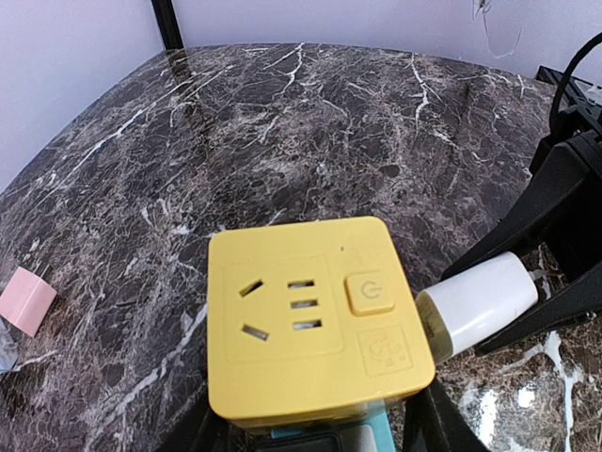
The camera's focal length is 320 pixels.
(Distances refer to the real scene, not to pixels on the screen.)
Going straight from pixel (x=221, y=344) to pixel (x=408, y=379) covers 2 inches.
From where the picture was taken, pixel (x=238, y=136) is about 12 inches away.
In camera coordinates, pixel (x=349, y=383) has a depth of 3 inches.
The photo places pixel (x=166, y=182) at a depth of 11 inches.
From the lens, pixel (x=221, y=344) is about 3 inches away.
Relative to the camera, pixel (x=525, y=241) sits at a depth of 4 inches.
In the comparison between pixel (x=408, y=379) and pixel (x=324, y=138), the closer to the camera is pixel (x=408, y=379).
